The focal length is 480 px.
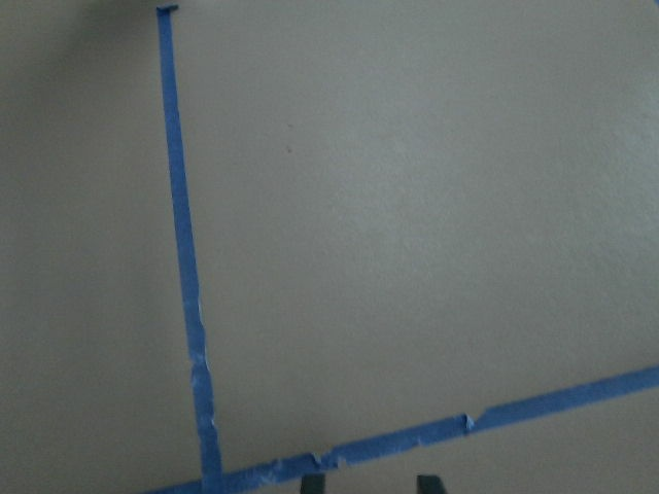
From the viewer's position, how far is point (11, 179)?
0.302 metres

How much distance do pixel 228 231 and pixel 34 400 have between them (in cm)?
13.3

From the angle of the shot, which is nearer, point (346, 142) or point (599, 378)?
point (599, 378)

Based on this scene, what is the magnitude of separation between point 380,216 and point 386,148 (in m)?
0.053

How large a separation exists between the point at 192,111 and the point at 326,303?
16.9cm

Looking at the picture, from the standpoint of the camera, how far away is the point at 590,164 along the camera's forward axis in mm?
314

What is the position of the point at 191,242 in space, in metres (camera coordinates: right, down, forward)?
(-0.083, -0.002, 0.282)

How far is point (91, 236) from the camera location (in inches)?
11.16

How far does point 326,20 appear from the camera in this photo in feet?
1.233

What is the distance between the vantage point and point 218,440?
233 mm

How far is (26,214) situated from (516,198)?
304 mm

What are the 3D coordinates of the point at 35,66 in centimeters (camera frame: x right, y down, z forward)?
(-21.7, -13.2, 34.9)

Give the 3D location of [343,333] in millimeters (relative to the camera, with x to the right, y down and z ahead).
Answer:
(7, 48, 259)

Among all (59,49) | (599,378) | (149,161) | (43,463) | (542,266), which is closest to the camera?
(43,463)

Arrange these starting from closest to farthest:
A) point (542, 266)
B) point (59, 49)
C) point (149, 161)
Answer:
1. point (542, 266)
2. point (149, 161)
3. point (59, 49)

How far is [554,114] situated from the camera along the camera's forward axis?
0.333 m

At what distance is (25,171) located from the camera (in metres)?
0.305

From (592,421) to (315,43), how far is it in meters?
0.308

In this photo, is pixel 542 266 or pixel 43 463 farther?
pixel 542 266

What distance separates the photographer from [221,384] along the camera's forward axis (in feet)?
0.804

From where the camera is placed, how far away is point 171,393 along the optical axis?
0.243m

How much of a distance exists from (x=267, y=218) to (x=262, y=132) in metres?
0.069

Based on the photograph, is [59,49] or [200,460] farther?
[59,49]
